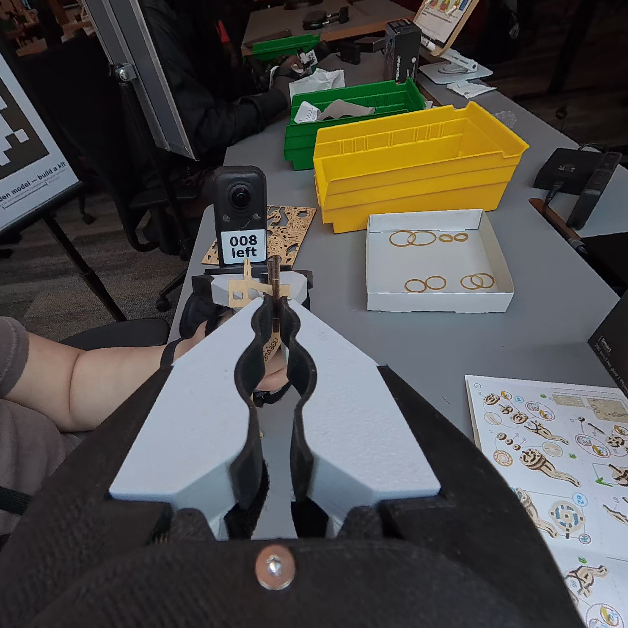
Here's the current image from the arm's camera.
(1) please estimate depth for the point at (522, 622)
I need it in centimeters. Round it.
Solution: 5
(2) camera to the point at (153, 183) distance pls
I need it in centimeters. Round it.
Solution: 115
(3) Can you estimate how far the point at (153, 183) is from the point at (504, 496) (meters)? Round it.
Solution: 1.32
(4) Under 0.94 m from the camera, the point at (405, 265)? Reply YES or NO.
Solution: YES.
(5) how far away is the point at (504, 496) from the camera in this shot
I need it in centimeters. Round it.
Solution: 7
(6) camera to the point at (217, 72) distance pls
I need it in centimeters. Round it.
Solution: 102
